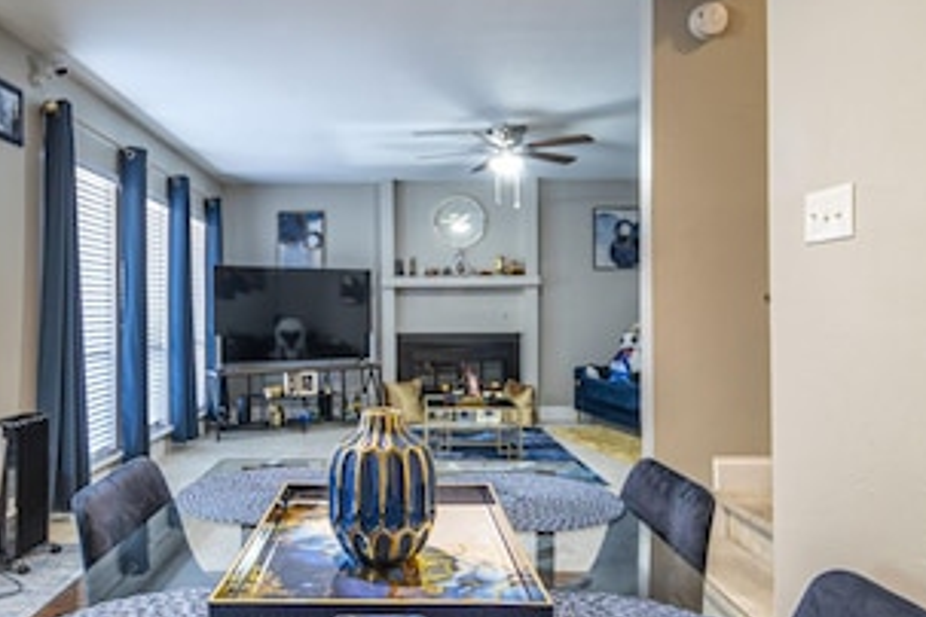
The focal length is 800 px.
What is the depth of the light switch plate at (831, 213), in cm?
188.0
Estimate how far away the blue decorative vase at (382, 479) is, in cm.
117.2
